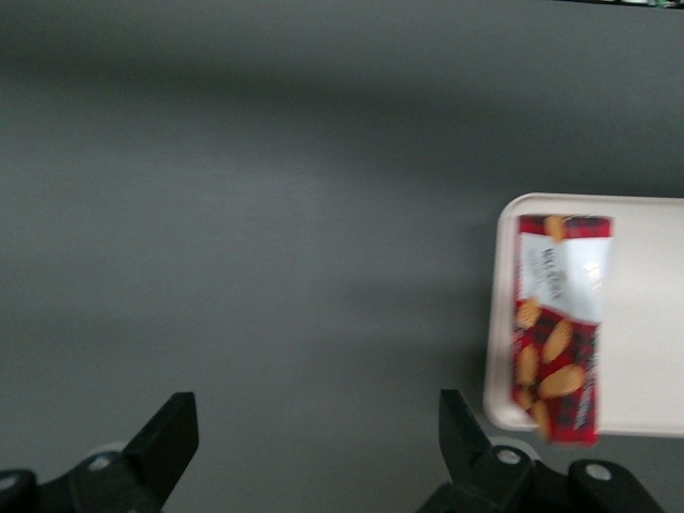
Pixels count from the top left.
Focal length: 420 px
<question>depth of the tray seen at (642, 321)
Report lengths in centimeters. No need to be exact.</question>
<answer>47 cm</answer>
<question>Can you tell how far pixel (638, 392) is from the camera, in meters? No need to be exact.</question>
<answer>0.47 m</answer>
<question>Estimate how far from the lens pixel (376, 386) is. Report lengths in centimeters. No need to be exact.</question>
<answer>48 cm</answer>
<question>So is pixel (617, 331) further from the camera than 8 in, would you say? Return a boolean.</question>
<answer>true</answer>
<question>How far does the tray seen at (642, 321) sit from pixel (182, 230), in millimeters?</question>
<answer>530 mm</answer>
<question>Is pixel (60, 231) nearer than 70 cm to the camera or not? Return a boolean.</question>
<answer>true</answer>
